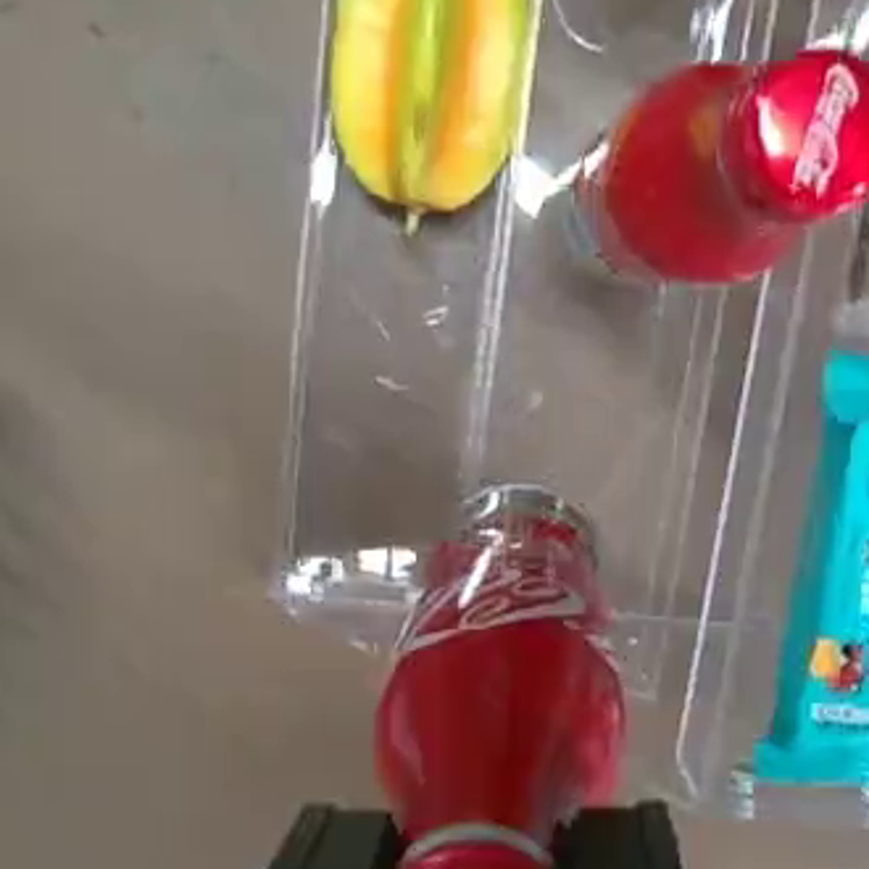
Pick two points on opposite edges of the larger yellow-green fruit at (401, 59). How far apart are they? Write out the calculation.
True size ≈ 7.1 cm
Edges: (327, 56), (527, 66)
Size in pixels = √((527 − 327)² + (66 − 56)²) = 200 px
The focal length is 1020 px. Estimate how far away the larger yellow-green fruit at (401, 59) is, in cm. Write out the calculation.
Distance from the camera = focal length × true size / size in pixels = 1020 × 7.1 / 200 = 36.2 cm
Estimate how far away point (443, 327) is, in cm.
42.7
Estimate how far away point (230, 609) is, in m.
0.45
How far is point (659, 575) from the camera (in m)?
0.46
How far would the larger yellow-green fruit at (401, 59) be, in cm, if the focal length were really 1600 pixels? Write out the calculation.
Distance from the camera = focal length × true size / size in pixels = 1600 × 7.1 / 200 = 56.8 cm
